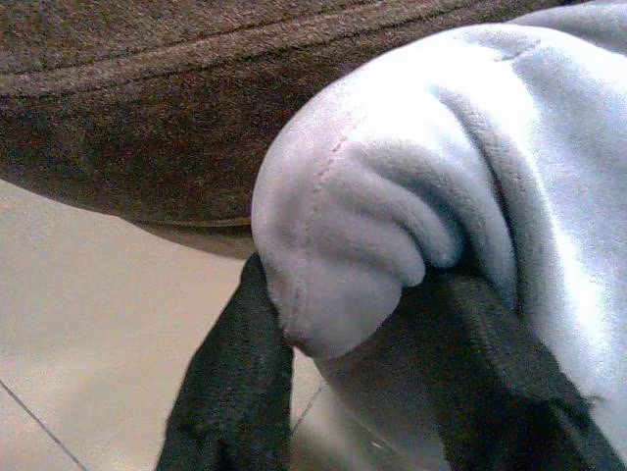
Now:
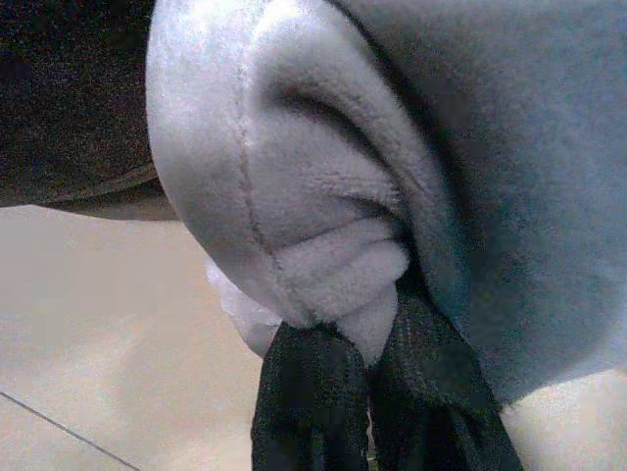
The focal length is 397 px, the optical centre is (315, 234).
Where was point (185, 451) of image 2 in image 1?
out of view
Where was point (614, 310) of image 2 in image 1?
out of view
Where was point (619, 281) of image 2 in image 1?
out of view
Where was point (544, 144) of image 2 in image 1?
out of view
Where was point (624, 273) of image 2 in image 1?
out of view
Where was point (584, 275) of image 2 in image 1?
out of view
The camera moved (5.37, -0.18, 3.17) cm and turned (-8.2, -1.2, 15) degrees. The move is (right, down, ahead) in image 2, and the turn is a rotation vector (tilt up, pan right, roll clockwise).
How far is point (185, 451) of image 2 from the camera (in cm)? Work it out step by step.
In image 1: out of view, so can't triangulate
Depth by eye ≈ 42.5 cm
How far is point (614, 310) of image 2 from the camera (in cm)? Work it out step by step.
In image 1: out of view, so can't triangulate
Depth by eye ≈ 6.8 cm
